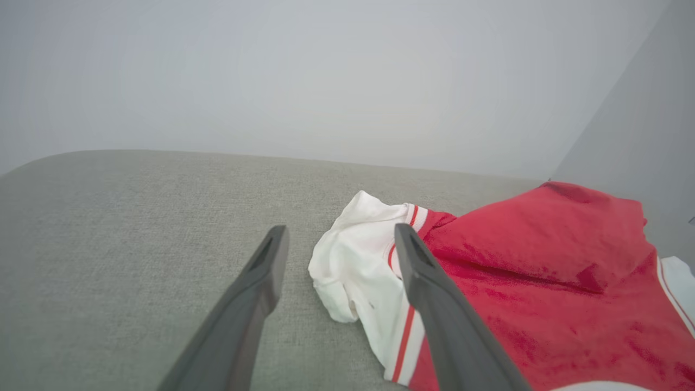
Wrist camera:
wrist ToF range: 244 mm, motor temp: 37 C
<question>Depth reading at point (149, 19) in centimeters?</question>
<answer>36 cm</answer>
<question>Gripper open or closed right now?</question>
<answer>The gripper is open, with a clear gap between its fingers.</answer>
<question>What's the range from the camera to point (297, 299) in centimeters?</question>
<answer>20 cm</answer>
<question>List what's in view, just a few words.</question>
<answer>gripper fingers, crumpled red and white fabric, grey surface, pale wall</answer>
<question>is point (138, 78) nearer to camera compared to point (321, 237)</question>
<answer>no</answer>
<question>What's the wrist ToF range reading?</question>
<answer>The wrist ToF range reads 244 mm.</answer>
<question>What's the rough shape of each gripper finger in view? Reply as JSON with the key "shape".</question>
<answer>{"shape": "long and tapered"}</answer>
